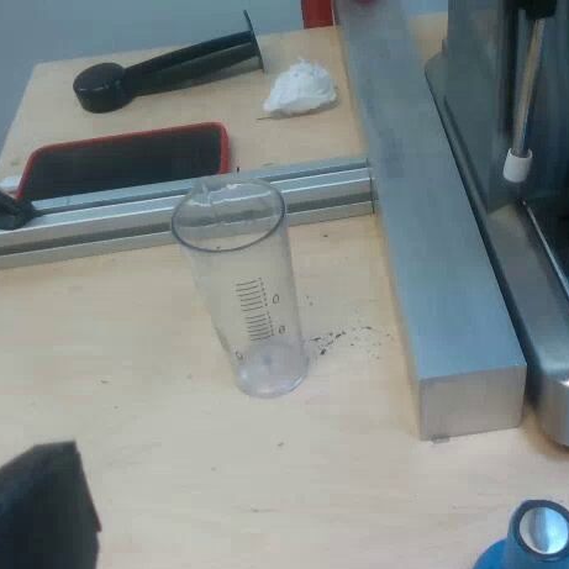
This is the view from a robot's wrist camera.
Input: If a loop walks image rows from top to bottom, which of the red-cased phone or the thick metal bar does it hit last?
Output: the thick metal bar
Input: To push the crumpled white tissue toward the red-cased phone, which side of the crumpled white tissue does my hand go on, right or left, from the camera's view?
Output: right
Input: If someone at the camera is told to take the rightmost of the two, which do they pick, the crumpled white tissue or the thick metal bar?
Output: the thick metal bar
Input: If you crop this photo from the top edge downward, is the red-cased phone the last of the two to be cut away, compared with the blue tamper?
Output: no
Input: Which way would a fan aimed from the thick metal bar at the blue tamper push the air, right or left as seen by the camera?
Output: right
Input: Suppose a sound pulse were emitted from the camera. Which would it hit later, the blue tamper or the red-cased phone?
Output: the red-cased phone
